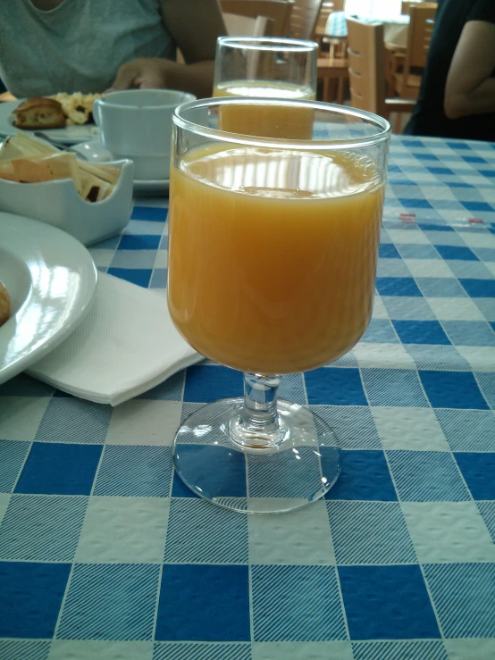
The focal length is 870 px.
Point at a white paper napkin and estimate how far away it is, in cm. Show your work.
Location: (117, 346)
Endpoints: (47, 382), (171, 320)
Size in the image = sqrt((171 - 47)^2 + (382 - 320)^2) = 139 px
True size: about 7.2 cm
Distance = focal length * true size / size in the image = 870 * 7.2 / 139 = 45.1 cm
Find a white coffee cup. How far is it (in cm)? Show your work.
Location: (139, 128)
Endpoints: (127, 89), (156, 179)
Size in the image = sqrt((156 - 127)^2 + (179 - 89)^2) = 95 px
True size: about 6.6 cm
Distance = focal length * true size / size in the image = 870 * 6.6 / 95 = 60.4 cm
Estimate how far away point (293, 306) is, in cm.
39.4
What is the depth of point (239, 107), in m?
0.420
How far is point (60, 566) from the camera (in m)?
0.382
